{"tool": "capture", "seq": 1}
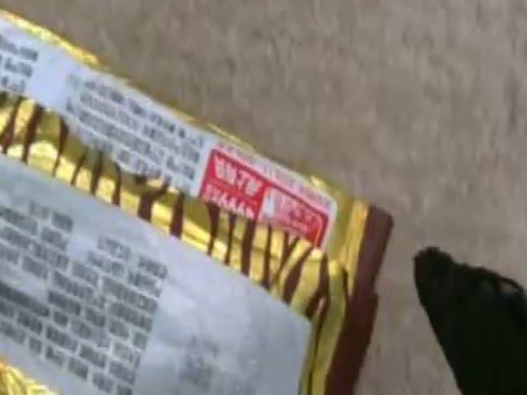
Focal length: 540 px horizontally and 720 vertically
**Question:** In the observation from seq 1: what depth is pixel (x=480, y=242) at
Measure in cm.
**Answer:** 15.1cm

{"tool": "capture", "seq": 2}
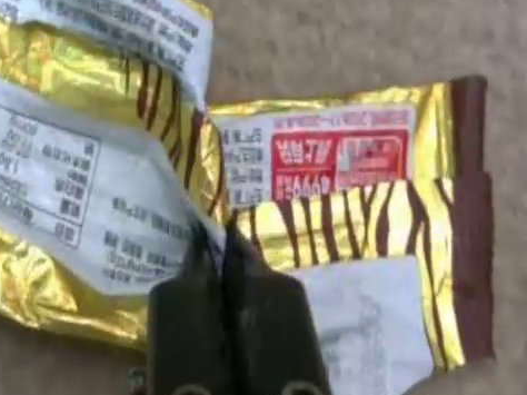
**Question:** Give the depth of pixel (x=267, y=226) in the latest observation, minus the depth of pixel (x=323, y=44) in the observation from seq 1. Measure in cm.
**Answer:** -2.0cm

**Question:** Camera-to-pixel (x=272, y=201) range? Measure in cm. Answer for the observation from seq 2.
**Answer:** 13.3cm

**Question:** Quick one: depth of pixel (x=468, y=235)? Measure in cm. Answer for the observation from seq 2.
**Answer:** 13.5cm

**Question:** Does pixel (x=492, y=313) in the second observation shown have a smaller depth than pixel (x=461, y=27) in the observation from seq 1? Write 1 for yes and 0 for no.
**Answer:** 1

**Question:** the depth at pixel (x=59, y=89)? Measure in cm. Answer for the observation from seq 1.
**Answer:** 11.9cm

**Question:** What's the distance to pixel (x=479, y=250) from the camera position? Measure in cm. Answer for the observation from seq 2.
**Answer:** 13.4cm

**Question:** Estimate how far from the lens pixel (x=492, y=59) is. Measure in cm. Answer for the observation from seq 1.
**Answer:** 16.6cm

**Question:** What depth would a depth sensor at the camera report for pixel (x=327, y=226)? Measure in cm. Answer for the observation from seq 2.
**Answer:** 13.2cm

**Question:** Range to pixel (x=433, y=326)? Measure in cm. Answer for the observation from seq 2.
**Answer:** 13.0cm

